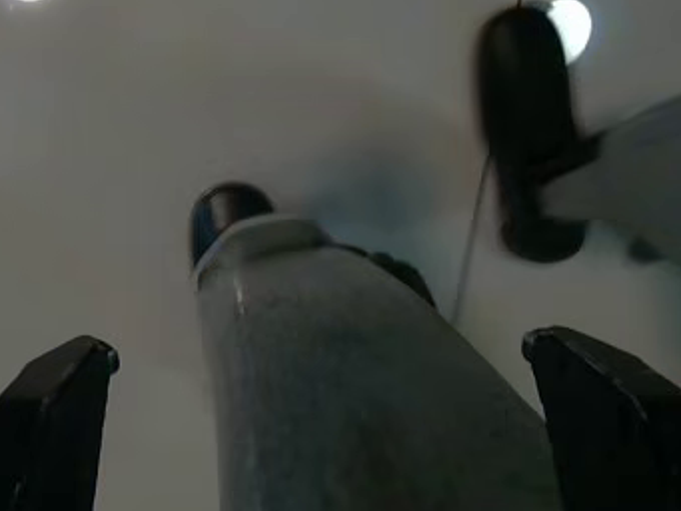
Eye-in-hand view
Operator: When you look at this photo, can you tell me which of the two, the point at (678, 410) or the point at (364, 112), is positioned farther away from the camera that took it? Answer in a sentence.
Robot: Between the point at (678, 410) and the point at (364, 112), the more distant from the lens is the point at (364, 112).
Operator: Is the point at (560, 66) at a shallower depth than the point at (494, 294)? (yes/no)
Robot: yes
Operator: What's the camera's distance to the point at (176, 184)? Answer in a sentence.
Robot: The range from the camera to the point at (176, 184) is 559 mm.
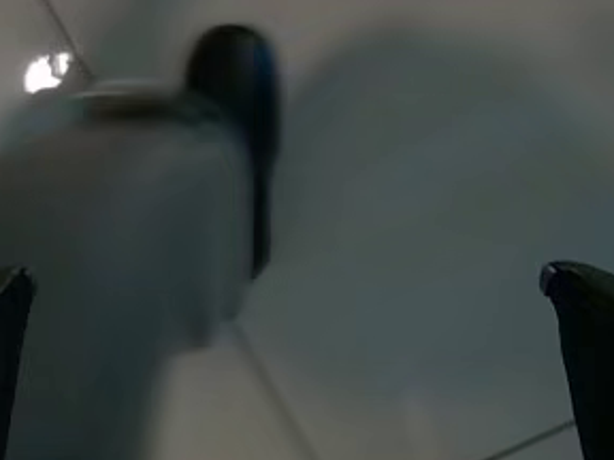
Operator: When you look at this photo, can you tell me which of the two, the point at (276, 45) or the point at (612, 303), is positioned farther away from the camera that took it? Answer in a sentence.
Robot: Between the point at (276, 45) and the point at (612, 303), the more distant from the lens is the point at (276, 45).
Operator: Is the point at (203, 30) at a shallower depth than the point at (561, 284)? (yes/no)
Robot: no
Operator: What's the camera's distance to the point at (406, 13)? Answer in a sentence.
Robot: The range from the camera to the point at (406, 13) is 587 mm.
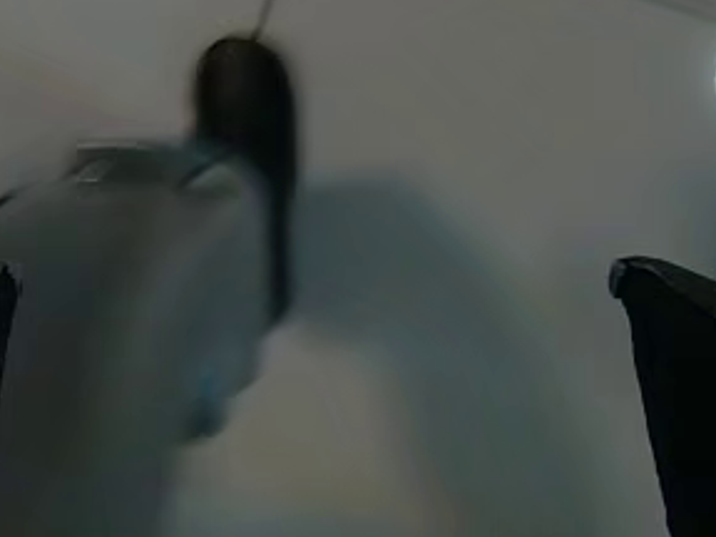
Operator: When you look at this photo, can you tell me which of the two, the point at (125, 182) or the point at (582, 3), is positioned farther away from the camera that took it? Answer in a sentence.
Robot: Between the point at (125, 182) and the point at (582, 3), the more distant from the lens is the point at (582, 3).
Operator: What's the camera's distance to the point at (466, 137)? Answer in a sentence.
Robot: The range from the camera to the point at (466, 137) is 616 mm.
